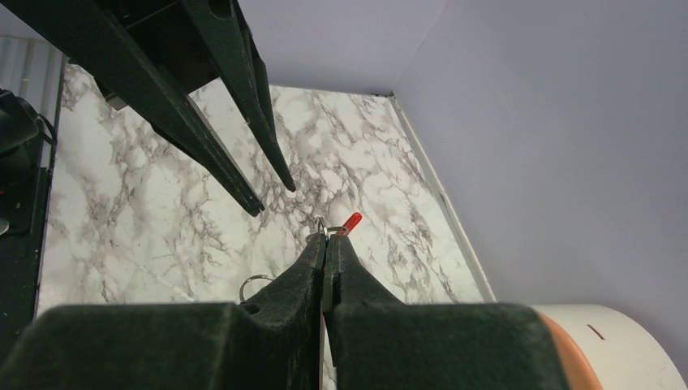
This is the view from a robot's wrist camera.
Hey, which is nearer the camera, the spot at (194, 174) or the spot at (335, 39)? The spot at (194, 174)
If I'm looking through this camera, how far away is the spot at (251, 160)? 66.4 cm
If you measured straight from the spot at (251, 160) to the spot at (194, 174) with a ruler, what would you get? 10.7 cm
Say whether the spot at (538, 205) sits closer to the lens than the spot at (199, 155) does. (yes/no) No
Estimate the camera's range to the spot at (165, 119). 13.3 cm
If I'm looking through this camera, how far away is the spot at (136, 21)? 13.7 cm
How far is the spot at (335, 39) located from the spot at (538, 205)? 55.6 cm
